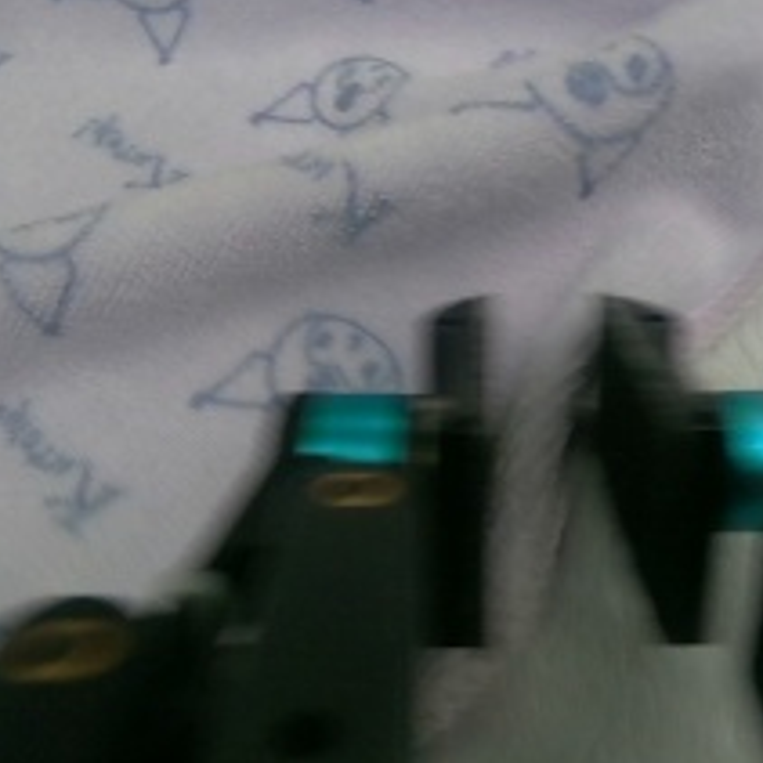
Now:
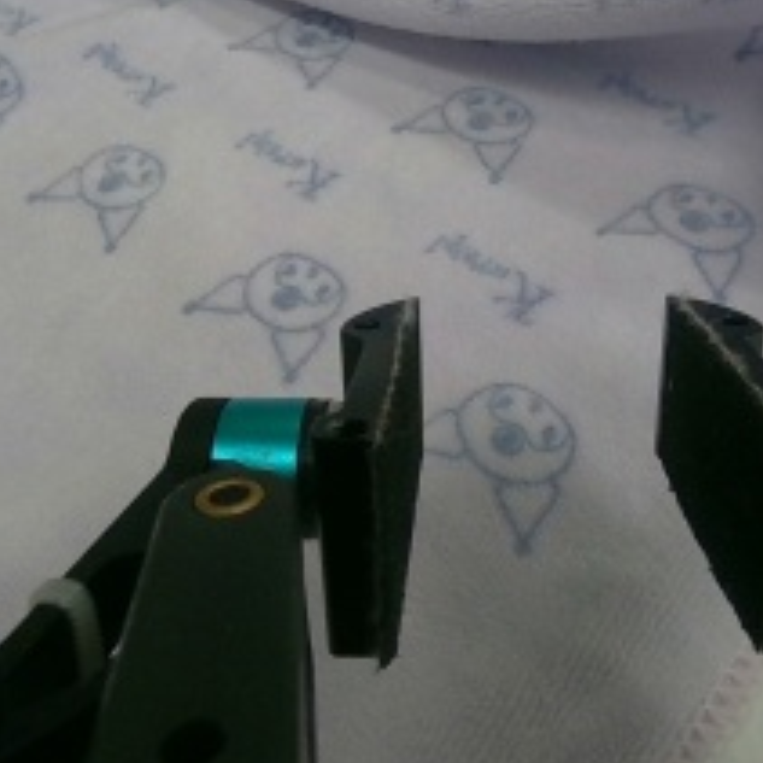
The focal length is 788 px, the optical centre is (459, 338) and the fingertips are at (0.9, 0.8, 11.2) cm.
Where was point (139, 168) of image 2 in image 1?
out of view
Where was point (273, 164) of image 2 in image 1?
[110, 159]
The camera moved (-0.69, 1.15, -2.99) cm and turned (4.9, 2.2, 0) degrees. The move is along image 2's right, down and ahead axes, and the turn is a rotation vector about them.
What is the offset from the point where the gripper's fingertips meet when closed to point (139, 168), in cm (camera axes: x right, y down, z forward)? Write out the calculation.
Same point in image 1: out of view, so can't triangulate
Estimated depth ≈ 17.2 cm
Right of the camera = (x - centre x) * depth / focal length = (139 - 459) * 17.2 / 788 = -7.0 cm
Down from the camera = (y - centre y) * depth / focal length = (168 - 338) * 17.2 / 788 = -3.7 cm
From the fingertips = (right, down, depth) - fingertips = (-7.0, -3.7, 17.2) - (0.9, 0.8, 11.2) = (-7.9, -4.5, 6.0) cm
Would closing now pinch that exact spot? no
